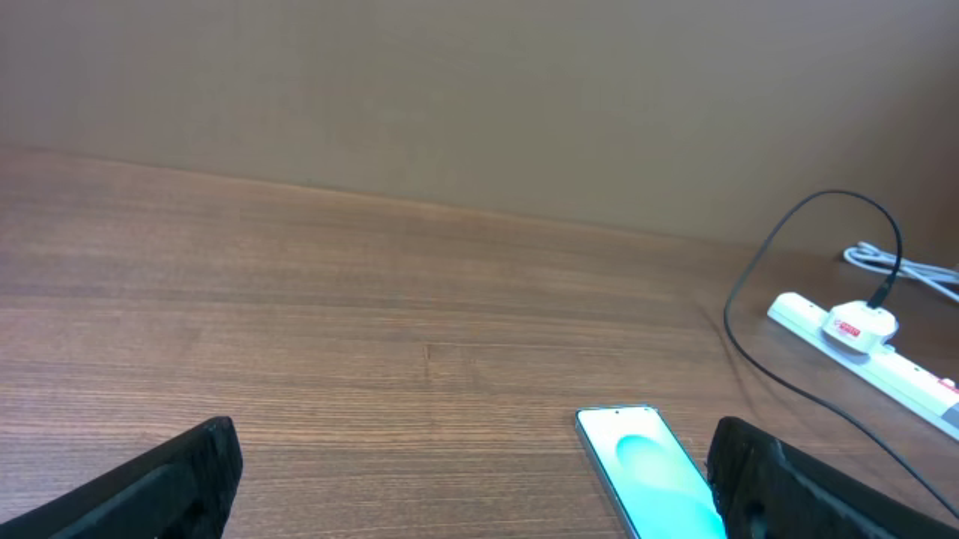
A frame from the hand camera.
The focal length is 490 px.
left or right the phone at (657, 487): Right.
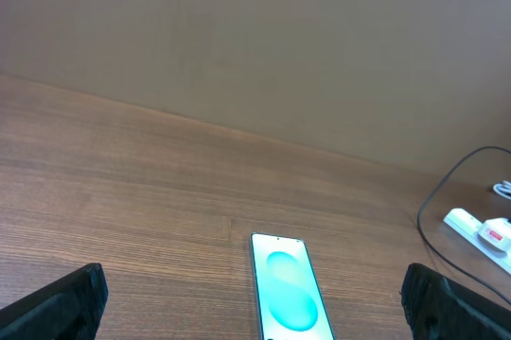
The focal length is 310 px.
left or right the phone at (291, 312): Right.
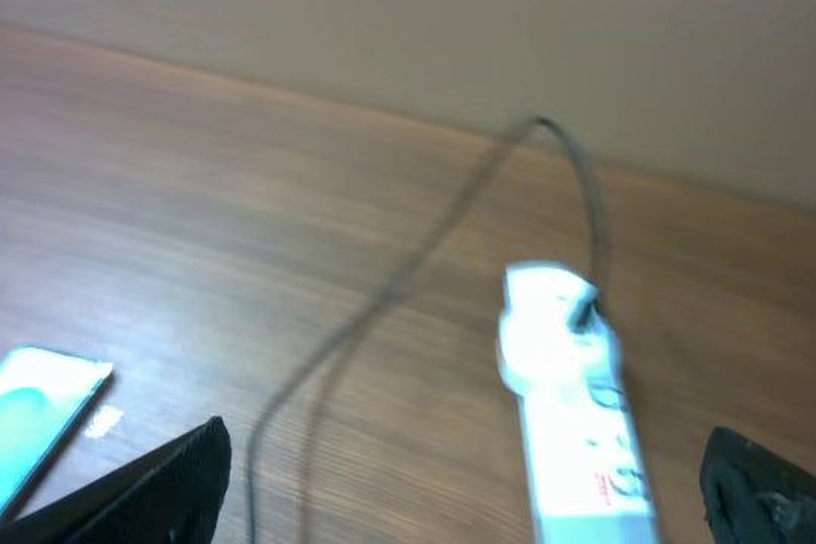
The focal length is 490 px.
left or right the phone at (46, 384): Left.
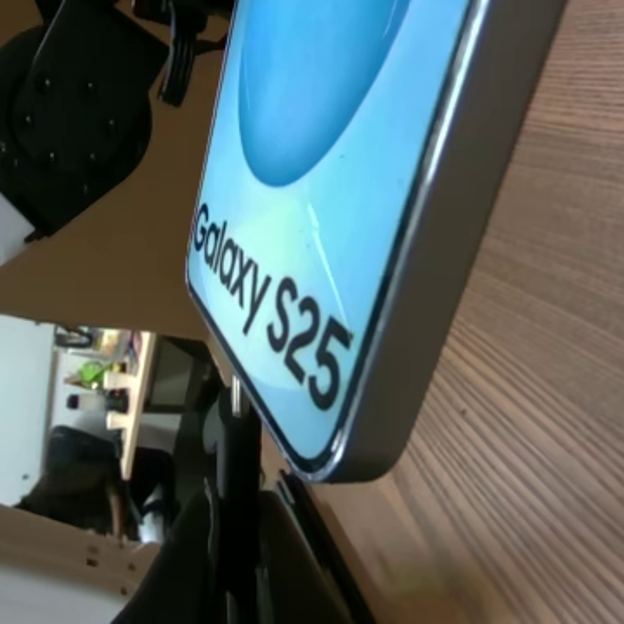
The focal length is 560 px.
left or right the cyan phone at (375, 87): Right.
